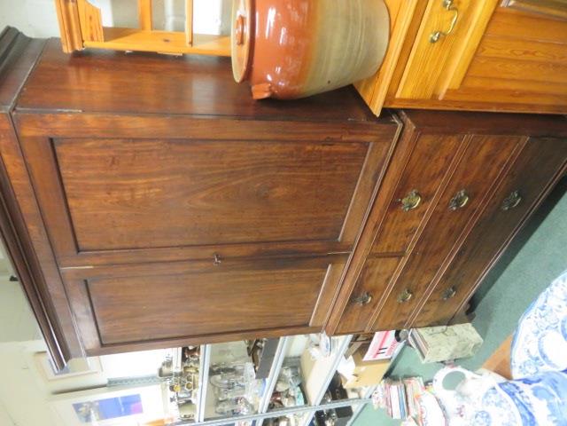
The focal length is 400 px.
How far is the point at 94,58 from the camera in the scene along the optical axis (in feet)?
2.35

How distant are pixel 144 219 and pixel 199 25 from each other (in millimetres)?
459

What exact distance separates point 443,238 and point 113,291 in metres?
0.73

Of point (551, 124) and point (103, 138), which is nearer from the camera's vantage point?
point (103, 138)

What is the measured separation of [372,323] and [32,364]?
1.19 m

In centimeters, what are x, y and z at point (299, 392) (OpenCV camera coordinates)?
(8, 86, 191)

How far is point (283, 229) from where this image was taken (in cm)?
81

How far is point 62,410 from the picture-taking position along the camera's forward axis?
166 cm

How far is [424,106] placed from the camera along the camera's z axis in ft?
2.32

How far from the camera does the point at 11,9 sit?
79 centimetres

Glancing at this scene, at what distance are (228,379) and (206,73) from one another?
59.8 inches

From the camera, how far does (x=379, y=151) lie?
2.36 feet

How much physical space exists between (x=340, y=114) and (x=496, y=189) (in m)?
0.40

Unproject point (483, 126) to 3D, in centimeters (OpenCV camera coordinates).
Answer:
(37, -16, 73)

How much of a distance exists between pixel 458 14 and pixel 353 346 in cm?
127

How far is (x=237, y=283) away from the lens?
0.91m

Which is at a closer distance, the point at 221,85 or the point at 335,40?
the point at 335,40

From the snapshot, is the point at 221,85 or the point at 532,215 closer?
the point at 221,85

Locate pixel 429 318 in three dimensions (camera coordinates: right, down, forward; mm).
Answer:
(426, 307, 1165)

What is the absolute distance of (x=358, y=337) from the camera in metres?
1.54

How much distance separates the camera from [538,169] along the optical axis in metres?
0.83

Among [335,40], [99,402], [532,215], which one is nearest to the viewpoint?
[335,40]

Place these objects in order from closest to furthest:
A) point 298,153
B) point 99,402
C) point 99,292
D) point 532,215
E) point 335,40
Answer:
point 335,40, point 298,153, point 99,292, point 532,215, point 99,402
